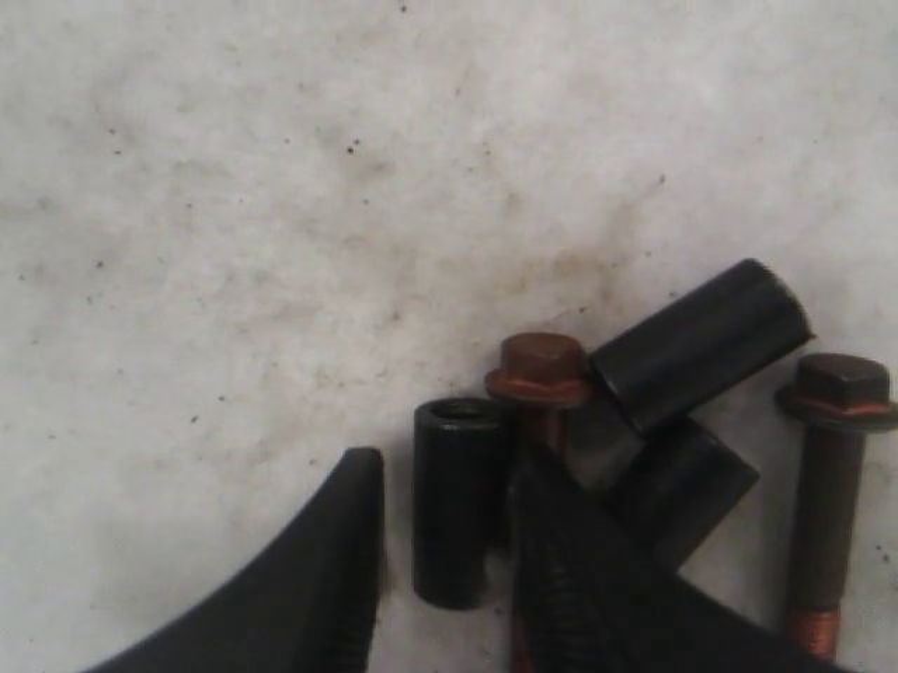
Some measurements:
Could you tell me the width of the black sleeve seen at (460, 526), in m? Use a full sentence. The span of the black sleeve seen at (460, 526) from edge to edge is 0.016 m.
Camera-to-white cloth seen at (211, 211) range, in m? Use a full sentence. The estimated depth of the white cloth seen at (211, 211) from the camera is 0.127 m.
What would a ruler say the black sleeve seen at (460, 526) is, lengthwise, in m? Use a full sentence. The physical length of the black sleeve seen at (460, 526) comes to roughly 0.036 m.
Please report the distance between the lens and the black sleeve seen at (460, 526). (Unit: m) Use a full sentence. The black sleeve seen at (460, 526) appears at a camera distance of 0.118 m.
